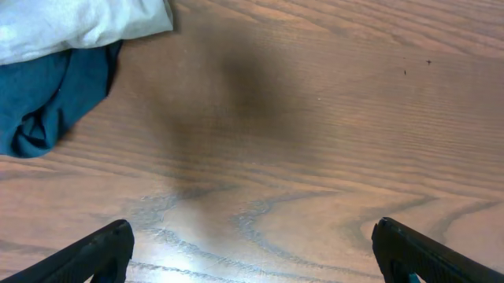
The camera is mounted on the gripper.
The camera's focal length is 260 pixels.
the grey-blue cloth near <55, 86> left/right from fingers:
Left 15.9 centimetres
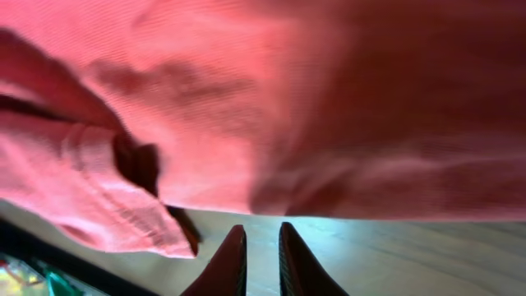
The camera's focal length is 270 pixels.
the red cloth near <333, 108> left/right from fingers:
Right 1.9 centimetres
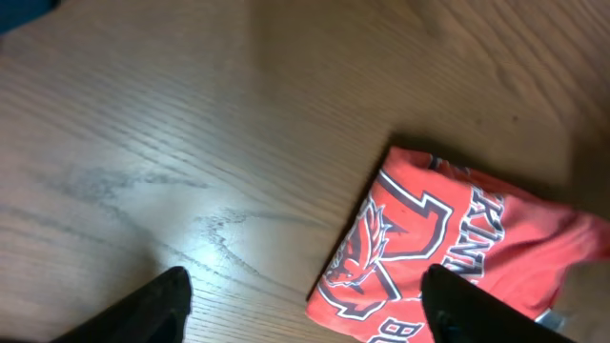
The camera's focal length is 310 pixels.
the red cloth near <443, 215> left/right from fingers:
Right 11.2 centimetres
